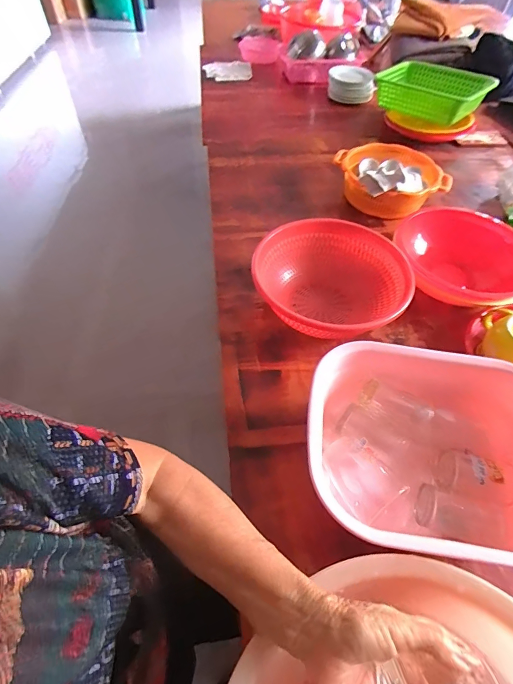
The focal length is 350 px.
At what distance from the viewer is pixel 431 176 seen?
0.830 meters

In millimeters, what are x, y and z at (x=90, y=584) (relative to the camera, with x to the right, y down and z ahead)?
(-124, 181, 265)

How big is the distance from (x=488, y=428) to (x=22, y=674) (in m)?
0.512

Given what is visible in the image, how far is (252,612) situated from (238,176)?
0.919m

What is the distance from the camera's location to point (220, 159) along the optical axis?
3.184ft

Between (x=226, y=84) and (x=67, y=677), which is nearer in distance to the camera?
(x=67, y=677)

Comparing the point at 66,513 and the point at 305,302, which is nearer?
the point at 66,513

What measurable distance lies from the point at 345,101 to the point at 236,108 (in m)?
0.385

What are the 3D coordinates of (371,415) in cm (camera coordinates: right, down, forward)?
(16.0, 10.3, 49.3)

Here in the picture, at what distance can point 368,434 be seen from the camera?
1.604ft

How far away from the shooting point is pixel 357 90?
121.7 centimetres

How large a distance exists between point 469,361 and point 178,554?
1.330 ft

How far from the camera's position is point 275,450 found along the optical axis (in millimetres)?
496

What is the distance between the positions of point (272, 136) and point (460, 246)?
702mm

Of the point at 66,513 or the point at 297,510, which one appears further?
the point at 297,510

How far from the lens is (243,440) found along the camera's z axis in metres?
0.504

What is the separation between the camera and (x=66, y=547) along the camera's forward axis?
256mm

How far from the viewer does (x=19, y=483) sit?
20.9cm

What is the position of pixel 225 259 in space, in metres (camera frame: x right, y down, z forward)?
(-0.063, -0.167, 0.721)

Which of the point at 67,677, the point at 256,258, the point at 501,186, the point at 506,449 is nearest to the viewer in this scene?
the point at 67,677

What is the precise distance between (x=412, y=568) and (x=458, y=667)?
0.075 m

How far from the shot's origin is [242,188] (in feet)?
2.888

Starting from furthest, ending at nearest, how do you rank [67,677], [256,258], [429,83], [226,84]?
1. [226,84]
2. [429,83]
3. [256,258]
4. [67,677]
